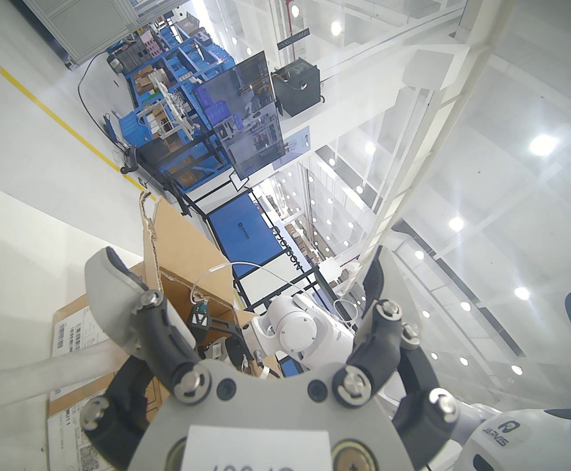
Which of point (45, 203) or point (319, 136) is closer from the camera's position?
point (45, 203)

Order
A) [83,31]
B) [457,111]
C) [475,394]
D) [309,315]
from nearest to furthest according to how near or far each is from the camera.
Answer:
[309,315] < [83,31] < [457,111] < [475,394]

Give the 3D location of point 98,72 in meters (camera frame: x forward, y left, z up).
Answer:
(2.918, 2.610, 2.503)

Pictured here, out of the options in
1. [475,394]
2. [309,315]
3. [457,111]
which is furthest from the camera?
[475,394]

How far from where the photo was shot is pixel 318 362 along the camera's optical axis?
40.9 centimetres

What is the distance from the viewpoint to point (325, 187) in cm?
698.7

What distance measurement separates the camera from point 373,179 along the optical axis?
19.597 ft

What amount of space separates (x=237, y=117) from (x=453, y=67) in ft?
11.370

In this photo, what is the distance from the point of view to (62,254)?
0.349 metres

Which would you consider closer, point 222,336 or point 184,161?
point 222,336

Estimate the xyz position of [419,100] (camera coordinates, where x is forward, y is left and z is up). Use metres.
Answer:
(4.224, -3.074, 2.904)

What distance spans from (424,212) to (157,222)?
6733 mm

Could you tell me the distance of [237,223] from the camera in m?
4.222

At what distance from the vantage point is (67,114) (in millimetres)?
1659

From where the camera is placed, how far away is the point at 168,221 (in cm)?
35.7

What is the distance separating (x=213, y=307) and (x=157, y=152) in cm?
253.9

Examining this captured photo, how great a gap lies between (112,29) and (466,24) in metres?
4.620

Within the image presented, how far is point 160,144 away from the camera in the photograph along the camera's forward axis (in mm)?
2370

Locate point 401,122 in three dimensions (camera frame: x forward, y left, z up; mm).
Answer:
(4783, -2983, 2711)

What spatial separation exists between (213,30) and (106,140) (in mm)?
5886

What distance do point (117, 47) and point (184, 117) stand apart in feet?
13.097

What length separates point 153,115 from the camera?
10.617ft

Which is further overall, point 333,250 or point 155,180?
point 333,250
